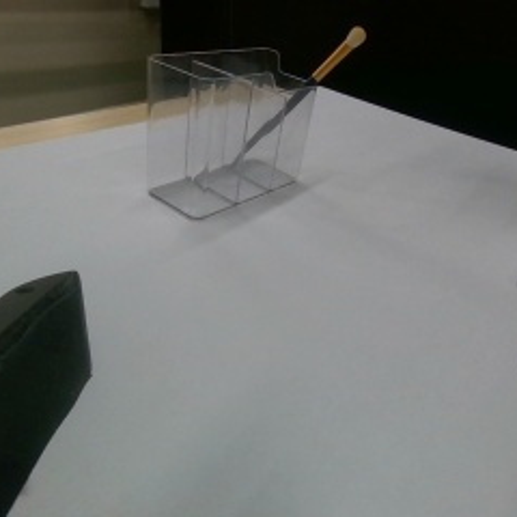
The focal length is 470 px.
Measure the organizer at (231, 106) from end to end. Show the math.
Real size ≈ 12.4 cm
Endpoints: (230, 50), (230, 205)
Size in pixels = 205 - 50 = 155 px
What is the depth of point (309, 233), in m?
0.349
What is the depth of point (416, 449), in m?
0.207
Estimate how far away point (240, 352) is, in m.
0.240
